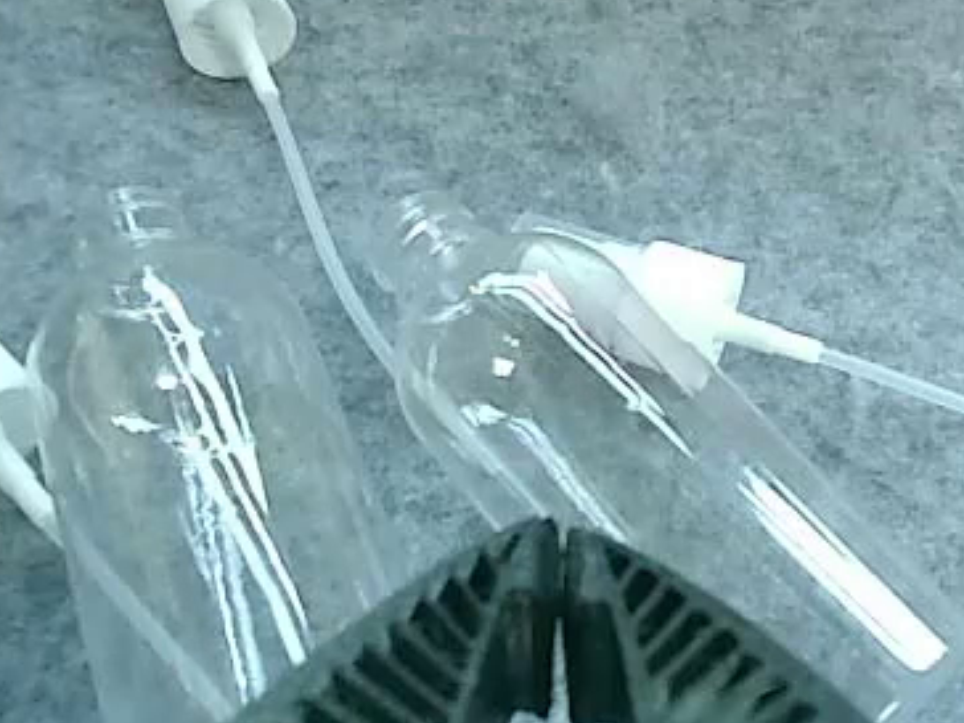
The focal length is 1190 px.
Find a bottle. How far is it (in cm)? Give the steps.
Pixel: (560, 401)
Opposite edges: (381, 233), (893, 712)
Apparent span = √((893 − 381)² + (712 − 233)²) = 701 px
Actual span ≈ 12.4 cm
Distance = focal length × actual span / apparent span = 1190 × 12.4 / 701 = 21.0 cm
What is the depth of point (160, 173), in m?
0.229
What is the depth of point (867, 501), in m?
0.205
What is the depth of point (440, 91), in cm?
24.9
